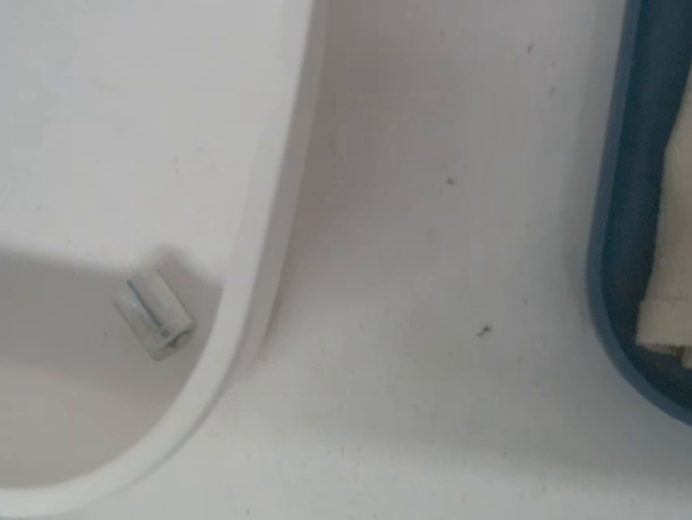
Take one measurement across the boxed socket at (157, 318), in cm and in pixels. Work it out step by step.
Actual span ≈ 2.3 cm
Edge pixels: (128, 276), (178, 348)
Span in the image = √((178 - 128)² + (348 - 276)²) = 88 px
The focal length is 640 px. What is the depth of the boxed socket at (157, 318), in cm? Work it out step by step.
Depth = focal length × actual span / span in the image = 640 × 2.3 / 88 = 16.7 cm
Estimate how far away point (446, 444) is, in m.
0.170
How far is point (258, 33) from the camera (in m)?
0.181
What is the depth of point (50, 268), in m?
0.190
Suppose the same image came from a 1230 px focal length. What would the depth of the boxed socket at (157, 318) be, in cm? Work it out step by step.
Depth = focal length × actual span / span in the image = 1230 × 2.3 / 88 = 32.1 cm
